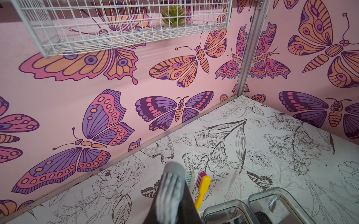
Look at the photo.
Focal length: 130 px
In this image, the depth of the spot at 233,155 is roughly forty centimetres.
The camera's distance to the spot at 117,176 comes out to thirty-six centimetres.
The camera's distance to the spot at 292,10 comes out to forty-five centimetres.
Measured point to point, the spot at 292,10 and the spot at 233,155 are fifty-two centimetres apart.
